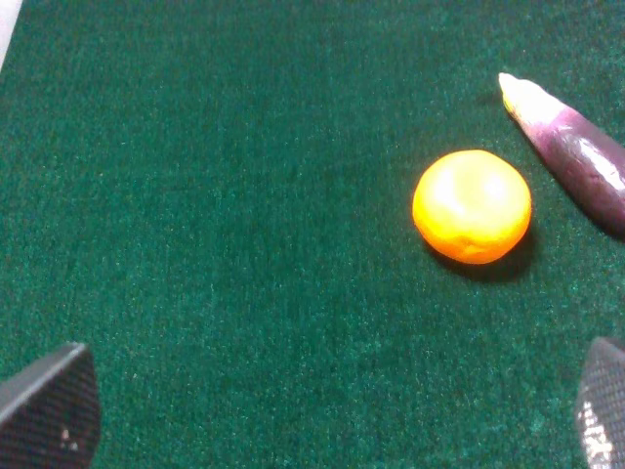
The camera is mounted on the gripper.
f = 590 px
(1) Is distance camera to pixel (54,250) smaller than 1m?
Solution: yes
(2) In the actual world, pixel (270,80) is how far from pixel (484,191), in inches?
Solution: 8.8in
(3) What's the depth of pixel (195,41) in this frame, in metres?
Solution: 0.535m
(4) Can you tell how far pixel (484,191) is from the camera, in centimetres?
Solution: 37.7cm
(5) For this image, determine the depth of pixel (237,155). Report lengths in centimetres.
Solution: 46.6cm
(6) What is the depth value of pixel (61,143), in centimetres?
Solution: 47.4cm
